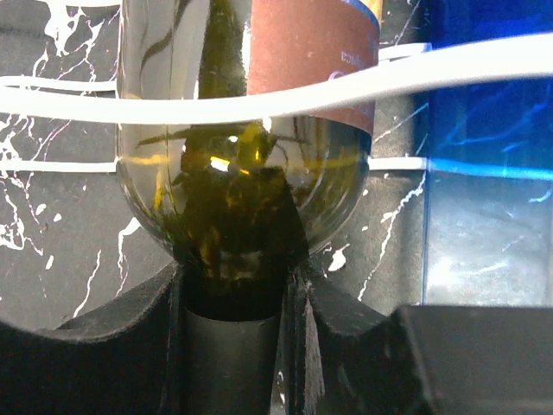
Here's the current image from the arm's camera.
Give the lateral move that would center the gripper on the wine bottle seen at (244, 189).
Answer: Approximately 3mm right.
